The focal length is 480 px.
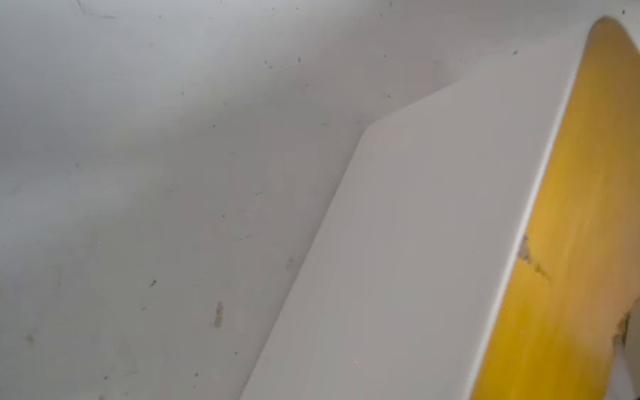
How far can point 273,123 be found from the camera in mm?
174

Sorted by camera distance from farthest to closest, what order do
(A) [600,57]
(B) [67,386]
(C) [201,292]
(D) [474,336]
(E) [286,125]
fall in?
(E) [286,125] > (C) [201,292] > (B) [67,386] > (A) [600,57] > (D) [474,336]

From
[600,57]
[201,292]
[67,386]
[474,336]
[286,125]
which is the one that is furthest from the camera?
[286,125]

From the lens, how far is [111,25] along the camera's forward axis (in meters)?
0.151

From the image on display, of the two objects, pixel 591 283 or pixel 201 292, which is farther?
pixel 201 292

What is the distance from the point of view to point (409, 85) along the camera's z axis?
20.8cm

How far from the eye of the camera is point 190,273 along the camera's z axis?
0.155 meters

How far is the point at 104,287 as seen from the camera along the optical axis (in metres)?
0.143

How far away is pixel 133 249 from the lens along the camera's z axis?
0.148 metres

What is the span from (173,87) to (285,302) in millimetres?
76

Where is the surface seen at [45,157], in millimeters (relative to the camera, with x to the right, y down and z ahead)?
(-74, -10, 139)

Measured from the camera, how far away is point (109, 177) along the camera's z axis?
14.6 centimetres

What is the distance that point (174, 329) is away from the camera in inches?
5.94

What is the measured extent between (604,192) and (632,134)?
19mm

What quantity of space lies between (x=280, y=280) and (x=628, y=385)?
0.110 meters

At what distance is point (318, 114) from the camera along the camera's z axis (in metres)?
0.184

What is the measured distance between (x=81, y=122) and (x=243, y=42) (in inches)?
2.28

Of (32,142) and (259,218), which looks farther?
(259,218)

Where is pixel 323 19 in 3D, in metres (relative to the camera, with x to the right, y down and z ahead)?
(0.002, -0.063, 0.189)

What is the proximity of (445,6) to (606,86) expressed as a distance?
12.5cm

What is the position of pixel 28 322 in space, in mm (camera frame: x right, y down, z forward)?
(-78, 31, 133)

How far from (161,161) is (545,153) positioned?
11.1cm

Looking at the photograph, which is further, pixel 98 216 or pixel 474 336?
pixel 98 216
